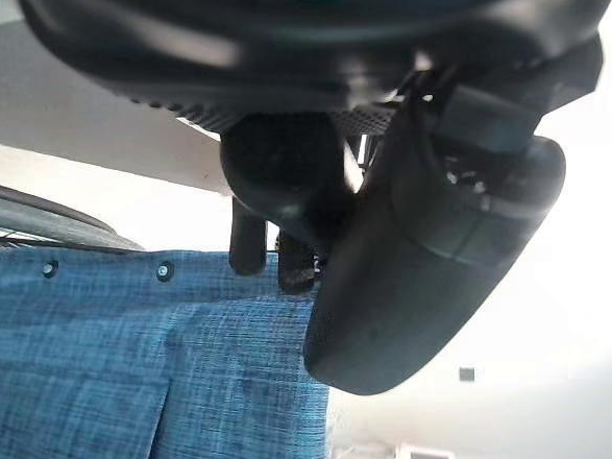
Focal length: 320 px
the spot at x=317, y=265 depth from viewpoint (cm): 12.3
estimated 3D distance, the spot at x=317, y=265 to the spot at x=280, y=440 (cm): 12.3
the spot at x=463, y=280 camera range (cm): 6.1
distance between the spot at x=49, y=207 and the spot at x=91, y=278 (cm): 10.6
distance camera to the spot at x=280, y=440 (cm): 17.9
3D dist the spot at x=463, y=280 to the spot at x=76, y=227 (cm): 35.3
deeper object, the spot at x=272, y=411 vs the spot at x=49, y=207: spot at x=49, y=207
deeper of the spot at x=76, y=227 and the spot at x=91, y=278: spot at x=76, y=227
